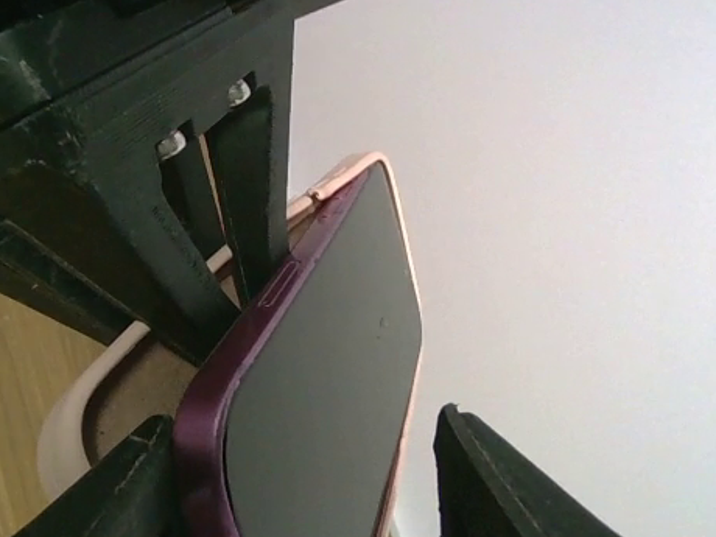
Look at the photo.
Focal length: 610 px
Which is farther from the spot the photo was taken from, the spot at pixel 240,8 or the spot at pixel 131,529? the spot at pixel 240,8
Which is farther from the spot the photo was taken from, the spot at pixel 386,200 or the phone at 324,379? the spot at pixel 386,200
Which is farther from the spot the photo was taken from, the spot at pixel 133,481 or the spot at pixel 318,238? the spot at pixel 318,238
